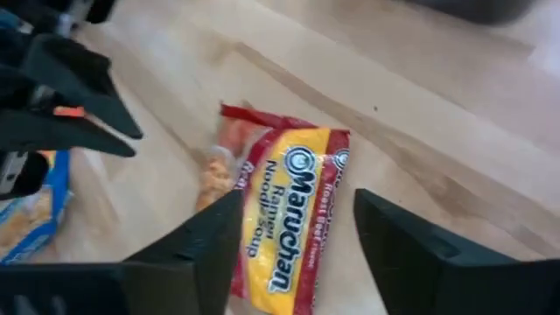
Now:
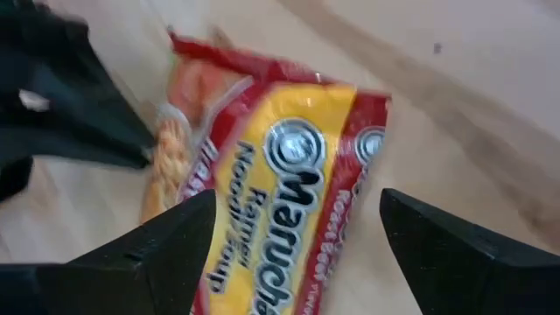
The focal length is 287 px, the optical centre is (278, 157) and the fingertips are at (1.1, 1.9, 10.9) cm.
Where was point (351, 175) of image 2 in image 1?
[332, 175]
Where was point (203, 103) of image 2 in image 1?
[243, 142]
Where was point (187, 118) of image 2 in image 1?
[232, 152]
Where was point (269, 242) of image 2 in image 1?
[287, 217]
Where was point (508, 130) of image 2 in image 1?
[416, 148]
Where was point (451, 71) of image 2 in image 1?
[383, 120]
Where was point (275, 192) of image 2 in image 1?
[289, 186]
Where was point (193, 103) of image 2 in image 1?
[237, 142]
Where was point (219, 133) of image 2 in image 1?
[255, 156]
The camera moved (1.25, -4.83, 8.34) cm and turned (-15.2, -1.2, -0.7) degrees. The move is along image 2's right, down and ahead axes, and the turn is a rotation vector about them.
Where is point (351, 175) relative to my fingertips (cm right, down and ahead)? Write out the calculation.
Same point in image 1: (332, 175)
Lens distortion: small
Without the rotation = (332, 175) rotated by (15.2, 1.2, 0.7) degrees = (340, 99)
Disparity in y = 99 - 175 = -76 px
Pixels from centre = 99 - 157 = -58 px
Depth = (focal length * move down - pixels from centre * move ahead) / disparity = (287 * (-4.83) - (-58) * 8.34) / (-76) = (-1386.21 - (-483.72)) / (-76) = -902.49 / (-76) = 11.9 cm
Right of the camera = (x - centre x) * depth / focal length = (351 - 278) * 11.9 / 287 = 3.0 cm
Down from the camera = (y - centre y) * depth / focal length = (175 - 157) * 11.9 / 287 = 0.7 cm
From the fingertips = (right, down, depth) - fingertips = (3.0, 0.7, 11.9) - (1.1, 1.9, 10.9) = (1.9, -1.2, 1.0) cm
Would the fingertips close on that exact spot? maybe
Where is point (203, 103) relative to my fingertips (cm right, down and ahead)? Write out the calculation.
Same point in image 1: (243, 142)
Lens distortion: small
Without the rotation = (243, 142) rotated by (15.2, 1.2, 0.7) degrees = (248, 62)
Disparity in x = 248 - 203 = 45 px
Pixels from centre = 248 - 278 = -30 px
Depth = (focal length * move right - pixels from centre * move ahead) / disparity = (287 * 1.25 - (-30) * 8.34) / 45 = (358.75 - (-250.2)) / 45 = 608.95 / 45 = 13.5 cm
Right of the camera = (x - centre x) * depth / focal length = (203 - 278) * 13.5 / 287 = -3.5 cm
Down from the camera = (y - centre y) * depth / focal length = (103 - 157) * 13.5 / 287 = -2.5 cm
From the fingertips = (right, down, depth) - fingertips = (-3.5, -2.5, 13.5) - (1.1, 1.9, 10.9) = (-4.6, -4.4, 2.6) cm
Would the fingertips close on that exact spot? no
